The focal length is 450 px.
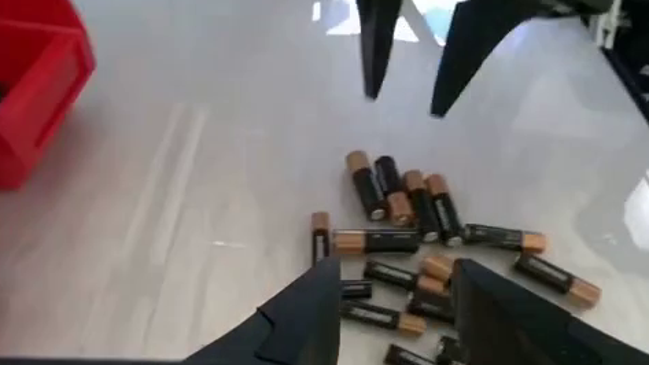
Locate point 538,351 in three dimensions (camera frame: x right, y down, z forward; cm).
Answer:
(3.1, 2.4, 6.1)

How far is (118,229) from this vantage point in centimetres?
24.0

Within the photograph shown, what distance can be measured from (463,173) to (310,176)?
10.6cm

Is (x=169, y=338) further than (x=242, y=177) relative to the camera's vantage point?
No

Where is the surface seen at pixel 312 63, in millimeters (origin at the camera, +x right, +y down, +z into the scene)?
(-10, -96, 366)

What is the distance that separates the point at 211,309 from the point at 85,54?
17.4 centimetres

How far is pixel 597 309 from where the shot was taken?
24.4 cm

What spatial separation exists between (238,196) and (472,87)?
0.227m

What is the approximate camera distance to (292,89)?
340mm

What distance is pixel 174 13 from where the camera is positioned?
1.274 feet

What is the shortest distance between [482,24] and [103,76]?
0.255 meters

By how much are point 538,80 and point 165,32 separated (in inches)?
12.82

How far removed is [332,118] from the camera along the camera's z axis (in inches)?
12.75

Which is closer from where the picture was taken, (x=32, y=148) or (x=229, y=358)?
(x=229, y=358)

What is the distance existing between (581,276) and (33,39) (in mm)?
354

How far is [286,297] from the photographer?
8.2 cm

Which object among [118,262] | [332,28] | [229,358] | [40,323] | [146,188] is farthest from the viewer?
[332,28]

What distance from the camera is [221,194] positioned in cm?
26.5

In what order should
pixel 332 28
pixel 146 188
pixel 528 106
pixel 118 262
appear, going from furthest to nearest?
pixel 332 28 → pixel 528 106 → pixel 146 188 → pixel 118 262

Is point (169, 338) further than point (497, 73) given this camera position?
No

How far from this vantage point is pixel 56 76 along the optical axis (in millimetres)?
250

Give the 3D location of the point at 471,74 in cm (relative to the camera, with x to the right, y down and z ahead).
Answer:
(8.1, -5.9, 24.4)

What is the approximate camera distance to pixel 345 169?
0.957 ft
